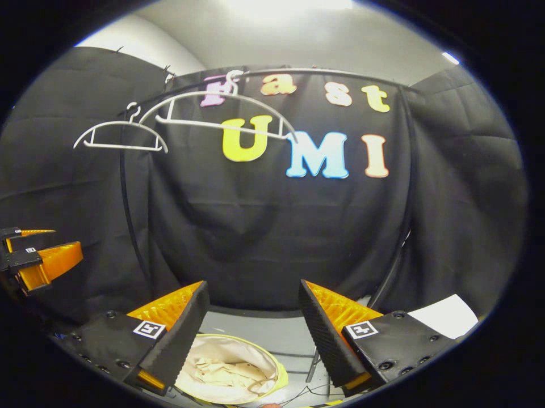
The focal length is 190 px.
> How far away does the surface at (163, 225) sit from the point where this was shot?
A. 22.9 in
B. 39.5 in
B
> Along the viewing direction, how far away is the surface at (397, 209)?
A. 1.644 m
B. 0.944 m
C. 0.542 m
B
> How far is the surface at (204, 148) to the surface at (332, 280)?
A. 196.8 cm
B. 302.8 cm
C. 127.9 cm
C
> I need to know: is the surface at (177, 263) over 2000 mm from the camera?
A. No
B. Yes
A
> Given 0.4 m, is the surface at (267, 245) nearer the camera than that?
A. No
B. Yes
A
